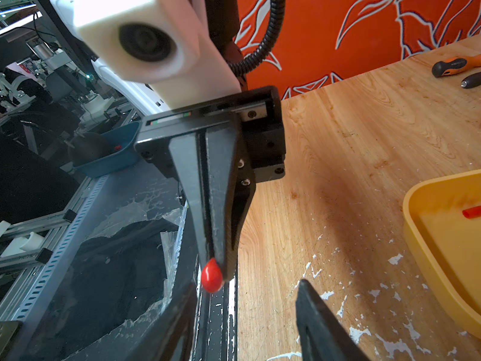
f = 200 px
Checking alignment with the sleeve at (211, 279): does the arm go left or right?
left
